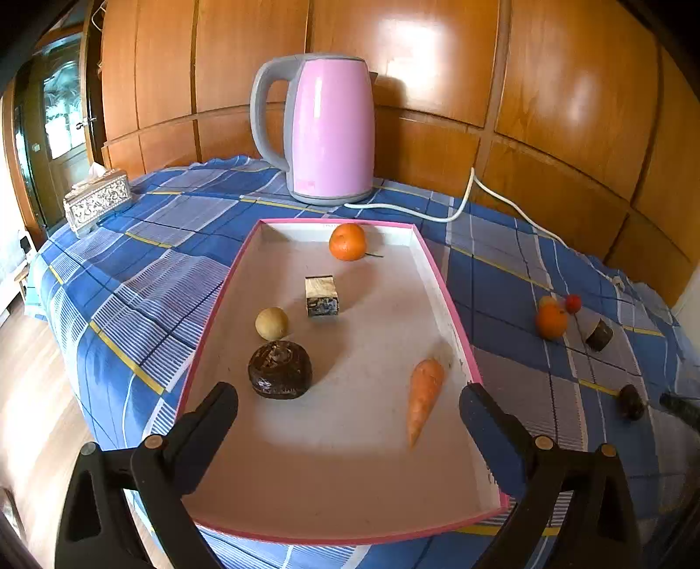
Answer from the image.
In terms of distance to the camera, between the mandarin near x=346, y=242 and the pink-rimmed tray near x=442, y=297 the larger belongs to the mandarin.
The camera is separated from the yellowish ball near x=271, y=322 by 7.5 in.
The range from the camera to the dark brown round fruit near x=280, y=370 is 6.2 in.
